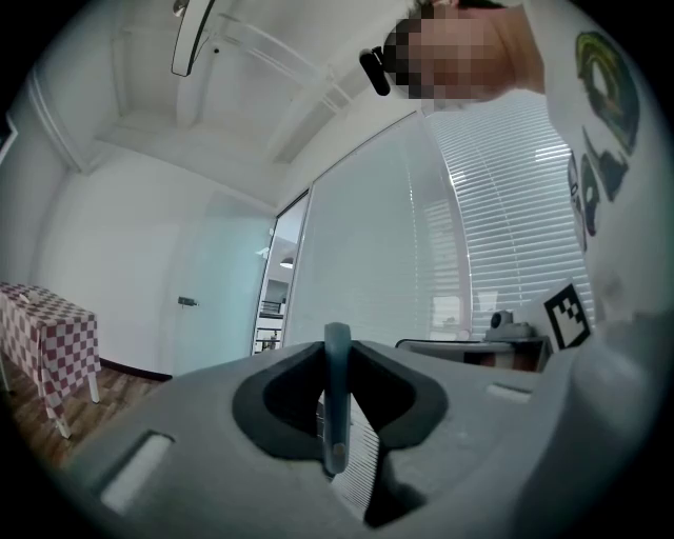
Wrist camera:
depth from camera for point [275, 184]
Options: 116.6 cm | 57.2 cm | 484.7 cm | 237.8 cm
237.8 cm
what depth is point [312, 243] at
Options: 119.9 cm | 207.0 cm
119.9 cm
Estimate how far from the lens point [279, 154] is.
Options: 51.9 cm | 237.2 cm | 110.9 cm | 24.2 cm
237.2 cm
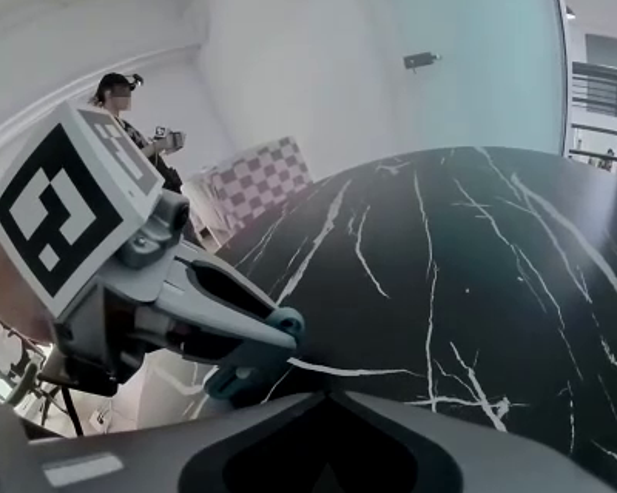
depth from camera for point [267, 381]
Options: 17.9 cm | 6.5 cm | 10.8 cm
17.9 cm
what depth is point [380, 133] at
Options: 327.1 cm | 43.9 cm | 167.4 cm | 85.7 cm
167.4 cm
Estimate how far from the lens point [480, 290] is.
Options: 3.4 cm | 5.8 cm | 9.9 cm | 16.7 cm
16.7 cm
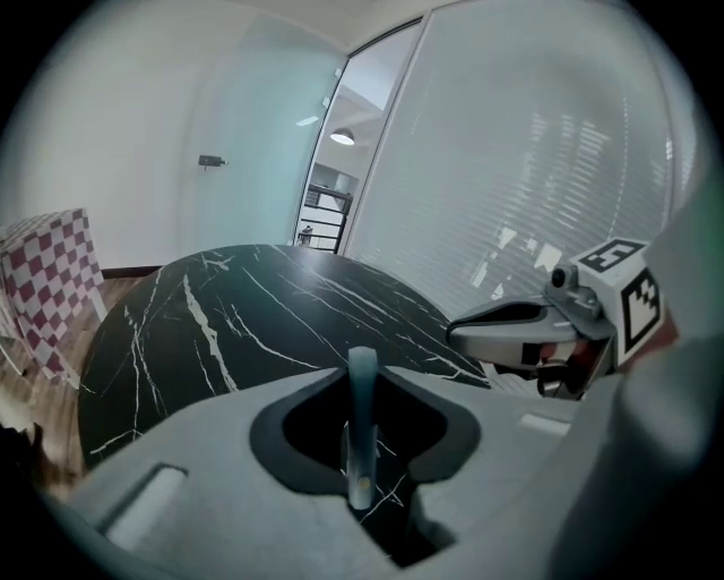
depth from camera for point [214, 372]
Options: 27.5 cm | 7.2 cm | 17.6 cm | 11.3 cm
17.6 cm
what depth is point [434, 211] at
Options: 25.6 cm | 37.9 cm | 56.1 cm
56.1 cm
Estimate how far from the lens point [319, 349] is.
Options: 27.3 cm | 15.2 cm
27.3 cm
